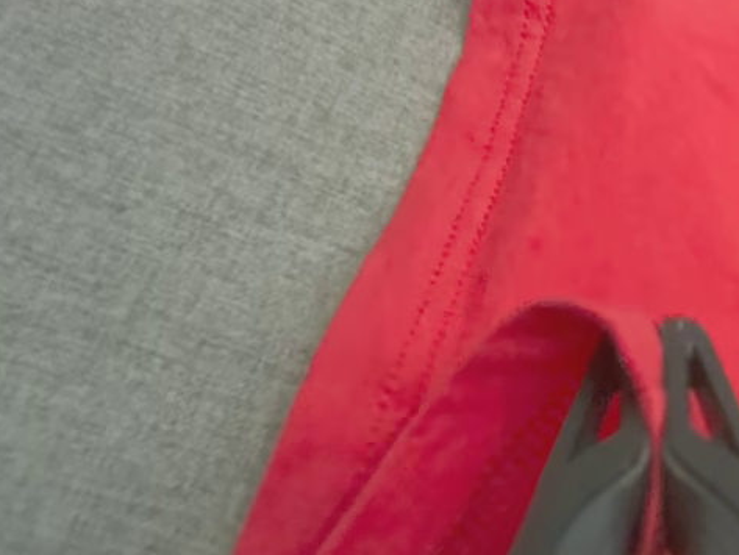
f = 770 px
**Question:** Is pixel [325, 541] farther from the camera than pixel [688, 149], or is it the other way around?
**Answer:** Farther: pixel [688, 149]

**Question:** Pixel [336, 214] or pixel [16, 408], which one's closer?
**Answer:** That would be pixel [16, 408].

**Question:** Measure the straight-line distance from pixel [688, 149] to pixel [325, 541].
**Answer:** 0.122 m or so.

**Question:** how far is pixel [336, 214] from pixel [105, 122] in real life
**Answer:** Just about 0.040 m.

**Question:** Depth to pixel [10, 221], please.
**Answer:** Its depth is about 0.137 m.

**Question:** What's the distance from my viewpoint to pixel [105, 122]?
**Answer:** 0.147 m or so.

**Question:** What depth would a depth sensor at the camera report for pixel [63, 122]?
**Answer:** Estimated at 0.146 m.

